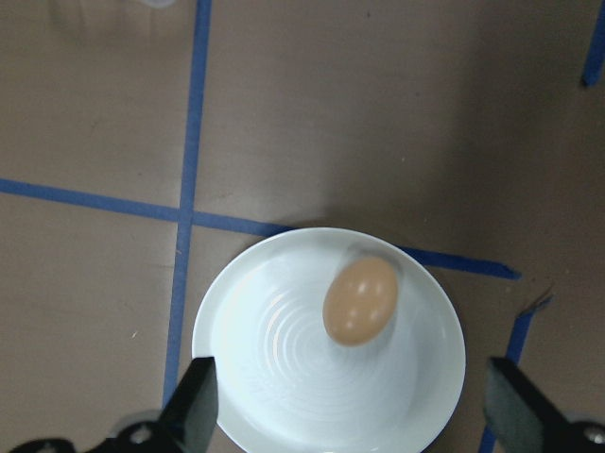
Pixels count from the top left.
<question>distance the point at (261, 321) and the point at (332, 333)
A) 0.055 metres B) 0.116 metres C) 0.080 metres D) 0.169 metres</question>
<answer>A)</answer>
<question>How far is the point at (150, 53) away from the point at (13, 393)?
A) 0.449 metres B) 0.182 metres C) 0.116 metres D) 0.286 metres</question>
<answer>D)</answer>
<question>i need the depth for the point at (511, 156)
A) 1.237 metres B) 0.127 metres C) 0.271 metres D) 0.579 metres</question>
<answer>C)</answer>
